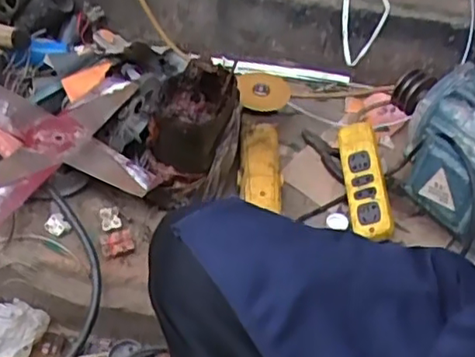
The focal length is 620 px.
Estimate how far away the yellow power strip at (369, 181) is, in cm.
91.5
